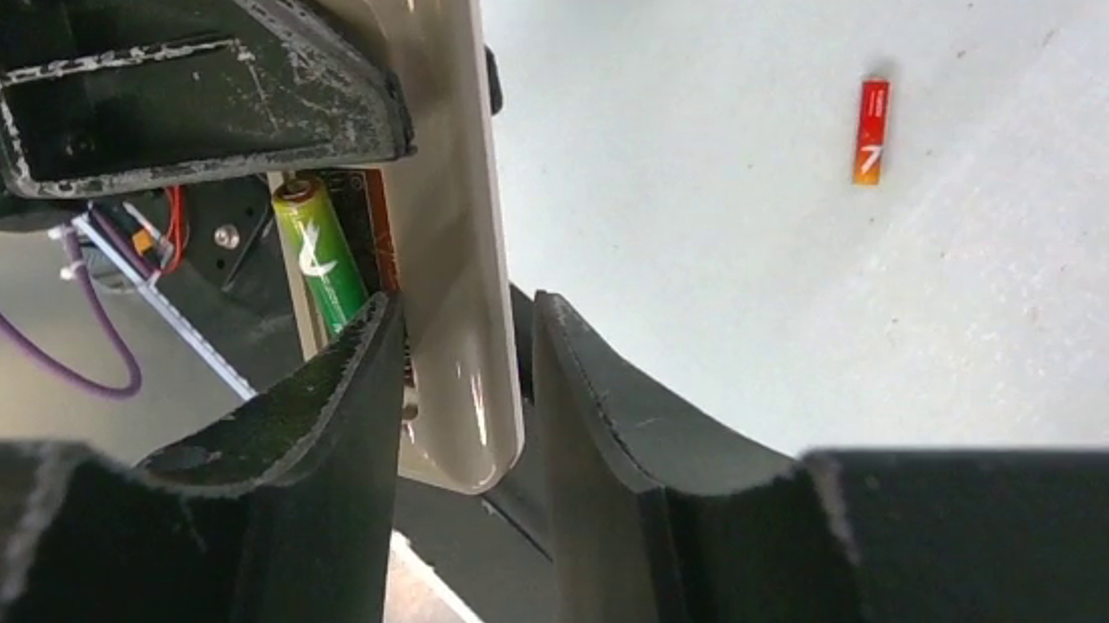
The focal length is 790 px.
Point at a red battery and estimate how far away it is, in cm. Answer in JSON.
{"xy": [874, 101], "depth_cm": 31.8}
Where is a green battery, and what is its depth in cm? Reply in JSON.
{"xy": [302, 208], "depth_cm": 14.8}
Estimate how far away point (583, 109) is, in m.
0.378
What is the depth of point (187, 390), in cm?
50.3
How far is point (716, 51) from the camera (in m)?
0.350
